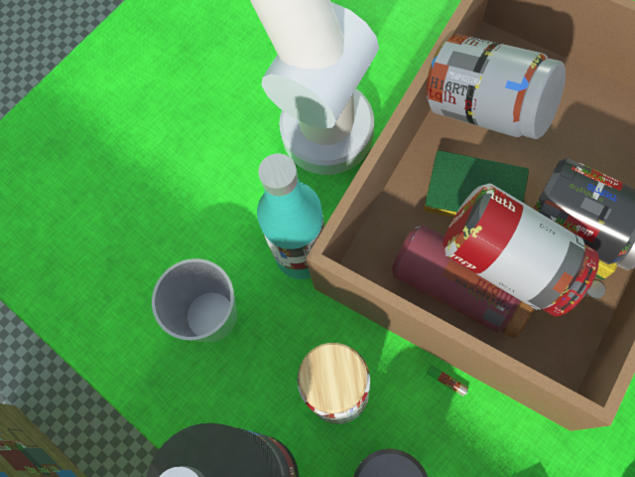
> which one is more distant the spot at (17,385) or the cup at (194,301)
The spot at (17,385)
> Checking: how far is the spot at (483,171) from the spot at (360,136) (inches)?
5.5in
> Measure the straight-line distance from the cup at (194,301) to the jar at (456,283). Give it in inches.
11.1in
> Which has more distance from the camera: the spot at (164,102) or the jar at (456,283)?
The spot at (164,102)
